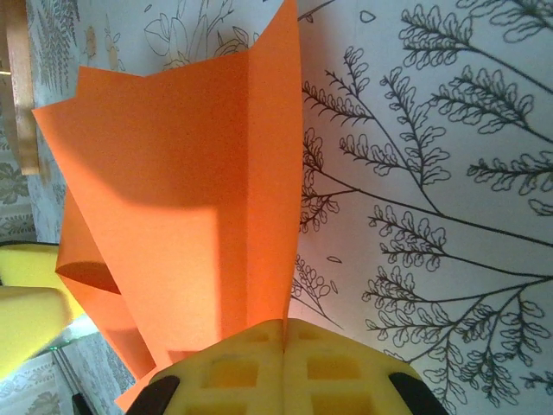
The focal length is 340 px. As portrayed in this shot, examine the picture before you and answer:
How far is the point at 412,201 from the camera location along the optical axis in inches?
2.95

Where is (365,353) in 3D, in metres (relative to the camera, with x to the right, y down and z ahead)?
(0.018, 0.030, 0.070)

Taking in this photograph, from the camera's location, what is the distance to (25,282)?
0.566 feet

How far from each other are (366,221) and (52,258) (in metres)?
0.17

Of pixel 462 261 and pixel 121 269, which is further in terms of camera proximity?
pixel 121 269

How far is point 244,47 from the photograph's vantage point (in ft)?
0.35

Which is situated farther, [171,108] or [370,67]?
[171,108]

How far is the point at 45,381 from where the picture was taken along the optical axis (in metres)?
0.62

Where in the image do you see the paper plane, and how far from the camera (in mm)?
(207, 190), 105 mm

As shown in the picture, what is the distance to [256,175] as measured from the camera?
0.10 metres

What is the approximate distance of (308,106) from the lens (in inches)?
3.62

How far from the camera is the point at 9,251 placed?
6.76 inches

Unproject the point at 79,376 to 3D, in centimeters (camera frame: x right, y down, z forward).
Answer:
(-26.1, 22.1, 43.6)

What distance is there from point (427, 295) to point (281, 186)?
4.6 centimetres

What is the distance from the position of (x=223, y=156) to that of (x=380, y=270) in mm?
56

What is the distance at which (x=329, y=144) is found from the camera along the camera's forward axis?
8.9 cm

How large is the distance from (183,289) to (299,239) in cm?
4.5

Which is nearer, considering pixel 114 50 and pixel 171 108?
pixel 171 108
